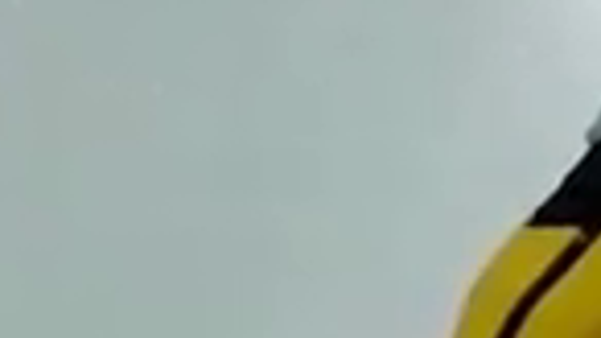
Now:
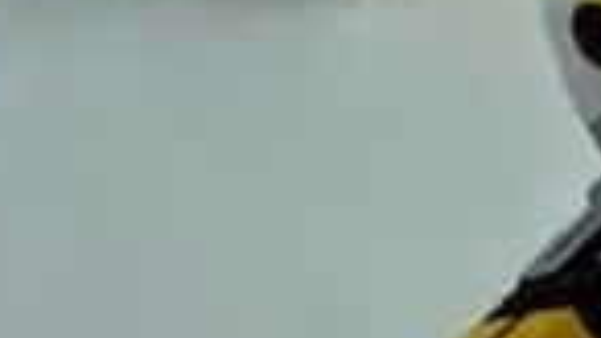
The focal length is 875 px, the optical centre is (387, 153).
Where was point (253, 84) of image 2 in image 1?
out of view
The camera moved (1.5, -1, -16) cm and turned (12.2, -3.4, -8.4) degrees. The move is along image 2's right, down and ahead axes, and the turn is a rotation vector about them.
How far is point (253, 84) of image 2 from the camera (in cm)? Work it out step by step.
In image 1: out of view, so can't triangulate
Depth by eye ≈ 61.4 cm
